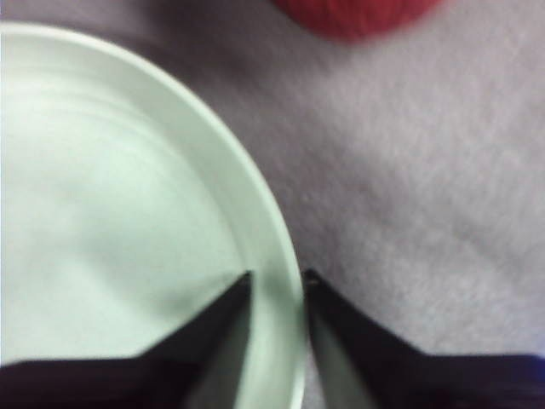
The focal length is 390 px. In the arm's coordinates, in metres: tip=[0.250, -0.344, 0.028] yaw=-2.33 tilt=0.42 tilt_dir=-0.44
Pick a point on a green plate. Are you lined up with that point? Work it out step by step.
Green plate: pixel (139, 208)
Going straight down, the gripper lands at: (278, 283)
Gap right in the image ≈ -0.050 m
Gap up in the image ≈ 0.027 m
Image right, in the arm's axes = (cos(yaw), sin(yaw)) = (cos(-2.33), sin(-2.33)) = (-0.688, -0.725)
Image up, in the arm's axes = (-sin(yaw), cos(yaw)) = (0.725, -0.688)
Move = gap right × image right + gap up × image up = -0.050 × (-0.688, -0.725) + 0.027 × (0.725, -0.688) = (0.054, 0.018) m
New position = tip + move = (0.250, -0.344) + (0.054, 0.018) = (0.304, -0.326) m
Length of the move = √(0.054² + 0.018²) = 0.057 m
Lined up (within 0.02 m)? 0.057 ≥ 0.02, so no
